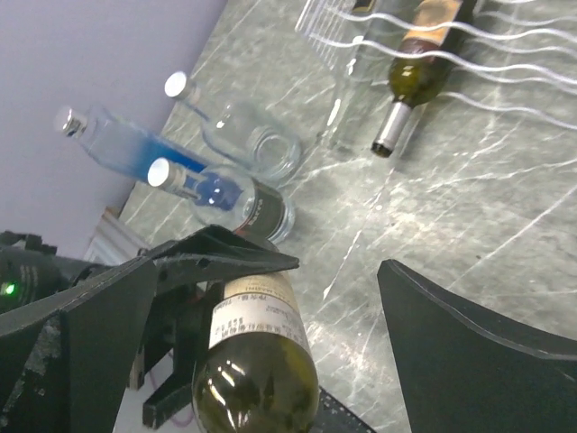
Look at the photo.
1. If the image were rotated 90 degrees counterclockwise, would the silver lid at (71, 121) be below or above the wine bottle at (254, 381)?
Below.
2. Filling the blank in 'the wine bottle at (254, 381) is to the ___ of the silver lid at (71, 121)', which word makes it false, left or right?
Left.
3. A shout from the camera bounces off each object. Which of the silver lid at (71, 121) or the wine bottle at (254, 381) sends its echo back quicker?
The wine bottle.
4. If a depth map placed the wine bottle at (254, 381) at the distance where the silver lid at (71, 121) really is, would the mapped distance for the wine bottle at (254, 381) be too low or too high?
Too high.
